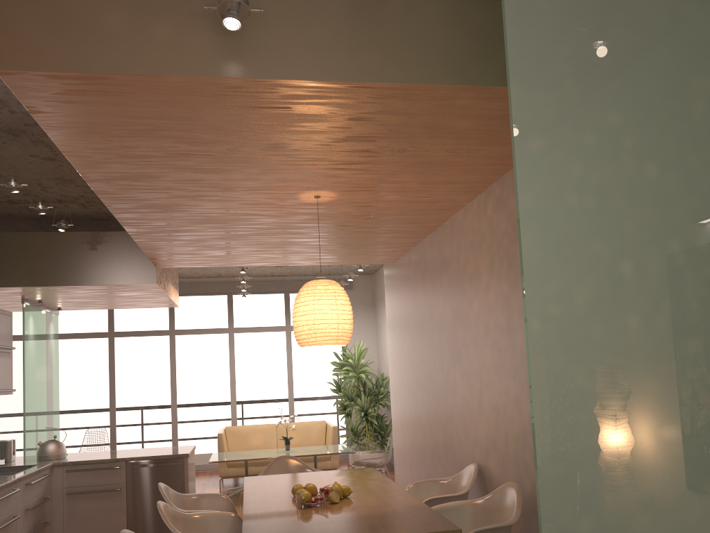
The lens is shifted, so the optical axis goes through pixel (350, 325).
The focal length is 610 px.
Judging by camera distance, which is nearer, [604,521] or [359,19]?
[604,521]

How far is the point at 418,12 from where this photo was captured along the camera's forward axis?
105 inches

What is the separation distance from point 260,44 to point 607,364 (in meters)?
1.90

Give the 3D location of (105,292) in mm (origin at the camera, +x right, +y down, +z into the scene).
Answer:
(-2780, -379, 6931)

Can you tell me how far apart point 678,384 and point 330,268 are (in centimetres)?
921

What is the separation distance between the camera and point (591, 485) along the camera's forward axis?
1485 millimetres

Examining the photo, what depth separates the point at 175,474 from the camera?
5703mm

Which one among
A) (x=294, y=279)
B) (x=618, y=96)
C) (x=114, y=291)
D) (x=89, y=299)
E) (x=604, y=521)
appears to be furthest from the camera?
(x=294, y=279)

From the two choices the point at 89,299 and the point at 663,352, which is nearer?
the point at 663,352

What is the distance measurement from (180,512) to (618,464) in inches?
120

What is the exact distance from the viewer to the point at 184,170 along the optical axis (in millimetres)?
3561

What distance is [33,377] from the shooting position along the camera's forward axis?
23.9 feet

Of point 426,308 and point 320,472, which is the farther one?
point 426,308

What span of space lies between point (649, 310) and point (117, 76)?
7.00ft

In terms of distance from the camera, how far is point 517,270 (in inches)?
149

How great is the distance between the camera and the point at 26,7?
2.38 m

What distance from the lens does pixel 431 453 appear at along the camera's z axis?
5723 mm

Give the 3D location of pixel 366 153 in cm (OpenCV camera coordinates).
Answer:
(9, -97, 342)

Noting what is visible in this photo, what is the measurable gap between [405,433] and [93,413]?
20.6 feet

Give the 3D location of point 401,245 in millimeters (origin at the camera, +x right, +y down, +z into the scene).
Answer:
(501, -786, 5971)

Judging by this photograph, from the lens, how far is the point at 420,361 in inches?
236

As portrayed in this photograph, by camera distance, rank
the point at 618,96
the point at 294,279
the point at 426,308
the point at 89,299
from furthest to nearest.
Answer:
1. the point at 294,279
2. the point at 89,299
3. the point at 426,308
4. the point at 618,96

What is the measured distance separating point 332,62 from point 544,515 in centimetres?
199
